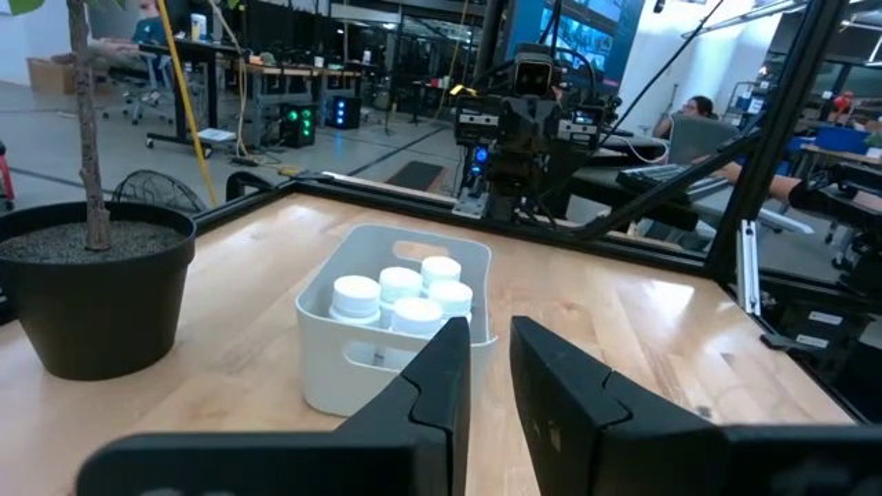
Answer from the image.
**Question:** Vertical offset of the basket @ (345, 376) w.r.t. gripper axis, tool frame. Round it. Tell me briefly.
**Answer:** Nudge it 13 cm down.

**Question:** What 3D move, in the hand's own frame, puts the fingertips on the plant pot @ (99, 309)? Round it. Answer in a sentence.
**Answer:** Shift 23 cm to the left, 8 cm down and 16 cm forward.

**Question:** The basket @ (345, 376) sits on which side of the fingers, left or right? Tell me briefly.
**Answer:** Left, judging by the image.

